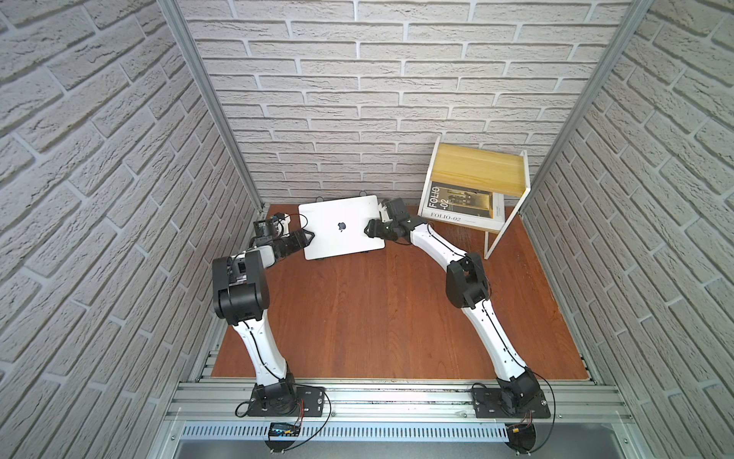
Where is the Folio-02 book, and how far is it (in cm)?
(445, 202), 96.6 cm
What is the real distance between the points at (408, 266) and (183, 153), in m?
0.792
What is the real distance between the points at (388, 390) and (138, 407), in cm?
61.0
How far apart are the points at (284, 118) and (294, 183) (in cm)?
29.3
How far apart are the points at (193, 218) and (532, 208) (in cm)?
129.3
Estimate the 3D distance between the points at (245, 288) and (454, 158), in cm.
72.3
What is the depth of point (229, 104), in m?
0.918
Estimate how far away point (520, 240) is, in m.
1.125
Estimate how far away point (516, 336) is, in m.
0.875
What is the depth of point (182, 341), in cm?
78.7
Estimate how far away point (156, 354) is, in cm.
69.6
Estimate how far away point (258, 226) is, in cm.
83.4
